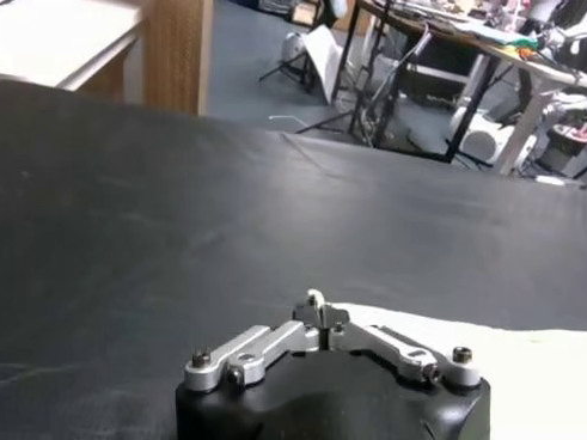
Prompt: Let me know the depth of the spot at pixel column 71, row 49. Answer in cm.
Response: The depth is 51.8 cm.

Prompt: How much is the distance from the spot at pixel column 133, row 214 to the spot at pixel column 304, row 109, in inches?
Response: Around 105.2 in.

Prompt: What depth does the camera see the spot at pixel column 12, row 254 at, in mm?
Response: Roughly 215 mm.

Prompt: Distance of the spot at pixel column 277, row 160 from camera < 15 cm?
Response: No.

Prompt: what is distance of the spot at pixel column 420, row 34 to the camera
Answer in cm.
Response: Roughly 189.7 cm.

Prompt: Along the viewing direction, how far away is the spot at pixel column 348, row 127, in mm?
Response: Roughly 2553 mm.

